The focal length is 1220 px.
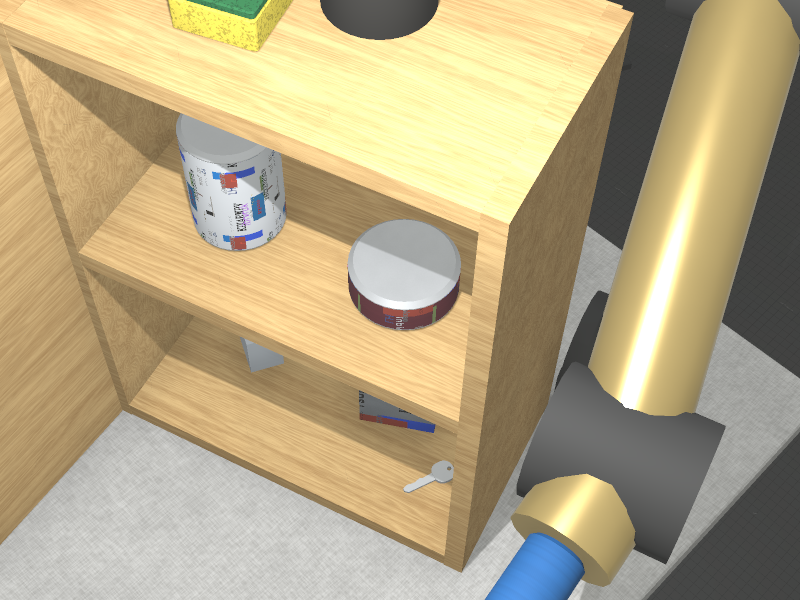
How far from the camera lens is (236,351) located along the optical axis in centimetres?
118.0

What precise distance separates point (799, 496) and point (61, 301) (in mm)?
1332

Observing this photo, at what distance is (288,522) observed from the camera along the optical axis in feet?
3.596

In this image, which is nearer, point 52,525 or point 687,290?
point 687,290

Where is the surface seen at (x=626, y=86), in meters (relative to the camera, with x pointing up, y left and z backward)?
(0.426, -0.452, -2.431)

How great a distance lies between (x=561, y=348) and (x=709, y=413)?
0.155 metres

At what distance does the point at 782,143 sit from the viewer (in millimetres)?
2347

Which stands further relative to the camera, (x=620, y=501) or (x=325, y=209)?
(x=325, y=209)

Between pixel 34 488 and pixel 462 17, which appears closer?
pixel 462 17

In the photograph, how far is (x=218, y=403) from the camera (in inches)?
45.14

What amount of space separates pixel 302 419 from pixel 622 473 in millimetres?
475

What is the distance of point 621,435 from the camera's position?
72.3 centimetres

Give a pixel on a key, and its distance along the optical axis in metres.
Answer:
(435, 475), 1.102 metres

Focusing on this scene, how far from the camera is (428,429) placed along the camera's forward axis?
3.696 ft

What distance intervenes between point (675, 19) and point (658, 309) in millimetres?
1946

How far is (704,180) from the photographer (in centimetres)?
74.8

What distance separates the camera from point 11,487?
1.048 m

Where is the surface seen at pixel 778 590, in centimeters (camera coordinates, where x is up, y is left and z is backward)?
(-43.5, -56.7, -182.3)
